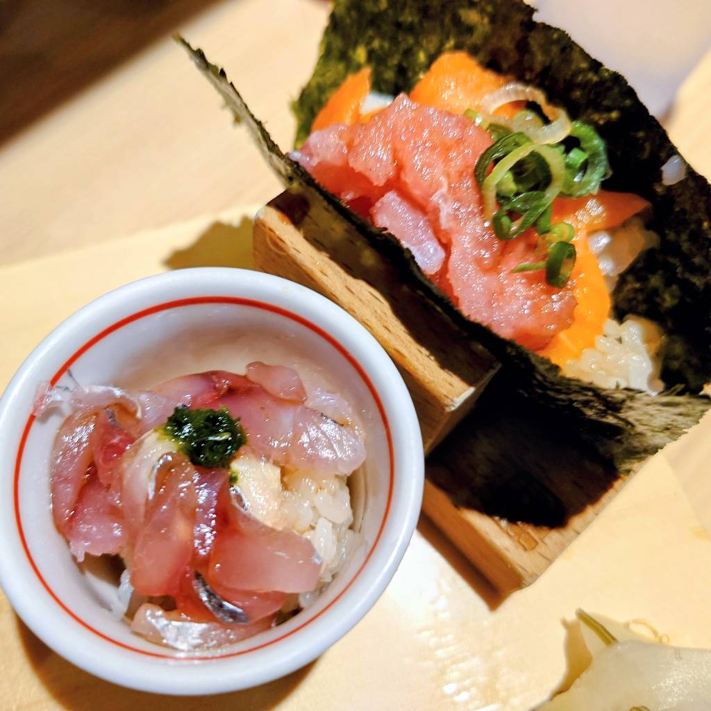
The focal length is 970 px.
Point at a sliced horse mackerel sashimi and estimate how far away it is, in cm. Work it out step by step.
Pixel: (206, 499)
Edges: (53, 473), (351, 513)
Size in pixels = √((351 - 53)² + (513 - 473)²) = 301 px
Physical size ≈ 4.8 cm
Distance from the camera = focal length · physical size / size in pixels = 970 · 4.8 / 301 = 15.5 cm
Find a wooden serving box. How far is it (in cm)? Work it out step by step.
Pixel: (423, 373)
Edges: (287, 191), (549, 564)
Size in pixels = √((549 - 287)² + (564 - 191)²) = 456 px
Physical size ≈ 8.3 cm
Distance from the camera = focal length · physical size / size in pixels = 970 · 8.3 / 456 = 17.7 cm
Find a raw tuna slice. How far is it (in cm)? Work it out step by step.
Pixel: (445, 205)
Edges: (353, 124), (556, 333)
Size in pixels = √((556 - 353)² + (333 - 124)²) = 291 px
Physical size ≈ 5.3 cm
Distance from the camera = focal length · physical size / size in pixels = 970 · 5.3 / 291 = 17.7 cm
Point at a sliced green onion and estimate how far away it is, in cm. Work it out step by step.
Pixel: (541, 100)
Edges: (494, 91), (568, 132)
Size in pixels = √((568 - 494)² + (132 - 91)²) = 85 px
Physical size ≈ 1.7 cm
Distance from the camera = focal length · physical size / size in pixels = 970 · 1.7 / 85 = 19.4 cm
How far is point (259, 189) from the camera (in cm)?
23.1
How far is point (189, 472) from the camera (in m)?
0.154
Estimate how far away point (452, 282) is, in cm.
17.2
